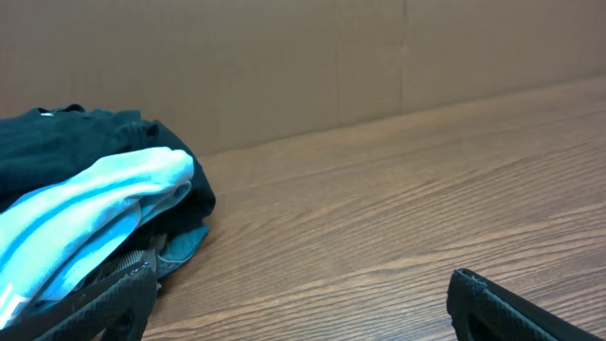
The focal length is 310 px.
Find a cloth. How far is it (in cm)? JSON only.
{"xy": [68, 223], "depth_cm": 23.3}
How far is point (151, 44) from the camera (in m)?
0.492
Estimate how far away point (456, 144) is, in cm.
52.4
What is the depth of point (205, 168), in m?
0.555
